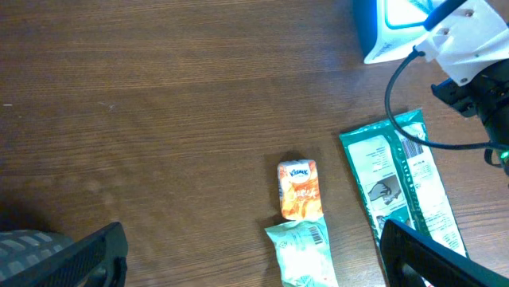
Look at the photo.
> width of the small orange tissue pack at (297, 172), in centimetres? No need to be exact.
5 cm
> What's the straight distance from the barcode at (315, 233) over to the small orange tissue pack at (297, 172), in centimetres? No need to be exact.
8 cm
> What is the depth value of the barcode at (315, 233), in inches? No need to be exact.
13 in
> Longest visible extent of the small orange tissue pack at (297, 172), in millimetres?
77 mm
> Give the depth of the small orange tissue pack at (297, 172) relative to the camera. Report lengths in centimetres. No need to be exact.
35 cm
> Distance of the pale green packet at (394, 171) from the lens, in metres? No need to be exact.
0.38 m
